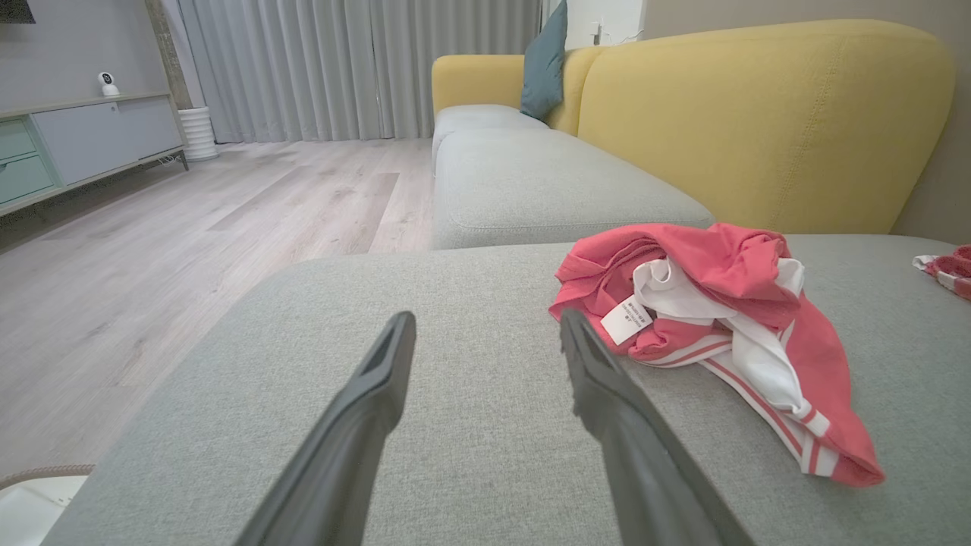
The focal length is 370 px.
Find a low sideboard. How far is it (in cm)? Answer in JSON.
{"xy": [75, 143], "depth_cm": 166.1}
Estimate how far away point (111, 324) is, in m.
0.979
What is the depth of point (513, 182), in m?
0.798
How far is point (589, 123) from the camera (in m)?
1.467
